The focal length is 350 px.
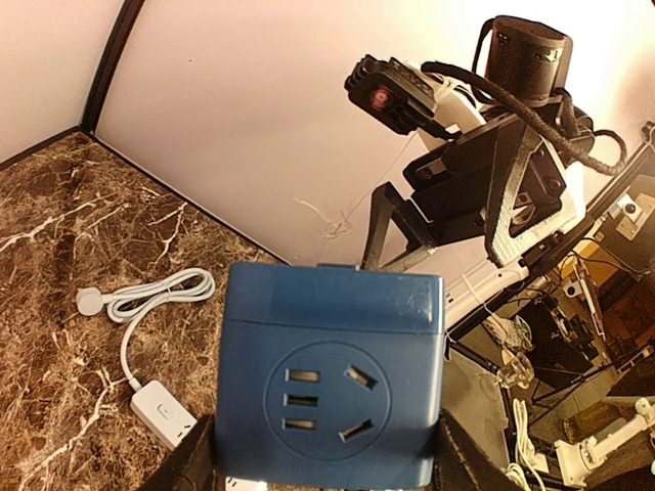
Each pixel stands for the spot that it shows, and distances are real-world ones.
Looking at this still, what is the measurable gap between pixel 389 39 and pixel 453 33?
116 millimetres

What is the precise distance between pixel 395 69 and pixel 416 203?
0.12 metres

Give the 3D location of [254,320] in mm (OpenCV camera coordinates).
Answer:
(-16, 19, 86)

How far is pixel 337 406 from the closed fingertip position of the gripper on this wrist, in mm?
20

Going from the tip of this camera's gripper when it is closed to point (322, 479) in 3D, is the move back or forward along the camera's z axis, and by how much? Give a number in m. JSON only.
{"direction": "back", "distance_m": 0.018}

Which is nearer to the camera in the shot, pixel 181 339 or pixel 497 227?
pixel 497 227

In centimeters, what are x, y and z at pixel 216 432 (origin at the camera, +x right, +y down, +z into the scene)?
(-2.6, 4.8, 7.9)

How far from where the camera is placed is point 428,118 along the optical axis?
0.651ft

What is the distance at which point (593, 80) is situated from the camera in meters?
0.48

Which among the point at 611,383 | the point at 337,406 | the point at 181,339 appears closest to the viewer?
the point at 337,406

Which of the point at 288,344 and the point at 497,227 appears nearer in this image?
the point at 288,344

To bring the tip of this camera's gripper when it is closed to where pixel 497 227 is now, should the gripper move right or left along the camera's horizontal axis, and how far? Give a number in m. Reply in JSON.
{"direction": "right", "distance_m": 0.078}

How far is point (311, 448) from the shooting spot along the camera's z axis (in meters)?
0.08

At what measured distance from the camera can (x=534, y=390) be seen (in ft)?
8.87

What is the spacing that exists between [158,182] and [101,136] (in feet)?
0.71

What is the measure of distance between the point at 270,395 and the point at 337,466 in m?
0.03

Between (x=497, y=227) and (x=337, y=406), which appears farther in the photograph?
(x=497, y=227)

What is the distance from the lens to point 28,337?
12.12 inches

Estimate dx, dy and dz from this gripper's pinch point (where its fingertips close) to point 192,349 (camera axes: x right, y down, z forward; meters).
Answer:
(-0.177, 0.088, 0.360)

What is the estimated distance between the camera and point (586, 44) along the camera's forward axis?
44.8 centimetres

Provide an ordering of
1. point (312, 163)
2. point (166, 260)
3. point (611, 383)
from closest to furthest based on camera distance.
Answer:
point (166, 260)
point (312, 163)
point (611, 383)

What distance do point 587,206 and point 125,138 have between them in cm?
104.4

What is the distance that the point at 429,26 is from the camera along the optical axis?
503 mm

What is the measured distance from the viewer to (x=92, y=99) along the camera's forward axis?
0.61m

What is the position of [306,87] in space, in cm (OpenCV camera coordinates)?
(-2.2, -28.5, 58.7)

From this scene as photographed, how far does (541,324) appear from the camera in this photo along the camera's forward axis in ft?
9.97

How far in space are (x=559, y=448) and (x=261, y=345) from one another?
3.751 ft
